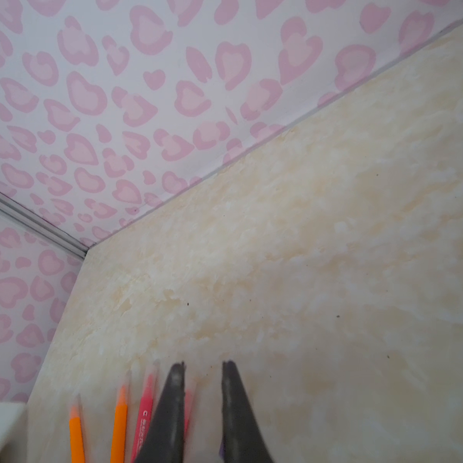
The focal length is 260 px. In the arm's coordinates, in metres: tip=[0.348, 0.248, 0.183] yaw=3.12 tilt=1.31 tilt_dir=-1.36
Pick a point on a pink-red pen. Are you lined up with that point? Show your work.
Pink-red pen: at (144, 413)
Spot straight below the gripper: (352, 436)
Gap right in the image: about -0.222 m
Gap up in the image: about 0.039 m
Image right, in the arm's axes = (cos(yaw), sin(yaw)) = (cos(3.12), sin(3.12)) = (-1.000, 0.022)
Image up, in the arm's axes = (-sin(yaw), cos(yaw)) = (-0.022, -1.000)
Move = gap right * image right + gap up * image up = -0.222 * (-1.000, 0.022) + 0.039 * (-0.022, -1.000) = (0.221, -0.044) m
Target = tip + move = (0.348, 0.248) + (0.221, -0.044) = (0.569, 0.204) m
Distance to move = sqrt(0.221^2 + (-0.044)^2) = 0.225 m
Lined up (within 0.02 m)? 0.225 >= 0.02, so no
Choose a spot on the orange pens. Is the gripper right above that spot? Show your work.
Orange pens: at (119, 421)
Spot straight below the gripper: (352, 436)
Gap right in the image: about -0.267 m
Gap up in the image: about 0.036 m
Image right, in the arm's axes = (cos(yaw), sin(yaw)) = (cos(3.12), sin(3.12)) = (-1.000, 0.022)
Image up, in the arm's axes = (-sin(yaw), cos(yaw)) = (-0.022, -1.000)
Move = gap right * image right + gap up * image up = -0.267 * (-1.000, 0.022) + 0.036 * (-0.022, -1.000) = (0.266, -0.042) m
Target = tip + move = (0.348, 0.248) + (0.266, -0.042) = (0.614, 0.206) m
Distance to move = sqrt(0.266^2 + (-0.042)^2) = 0.269 m
Lined up (within 0.02 m)? 0.269 >= 0.02, so no
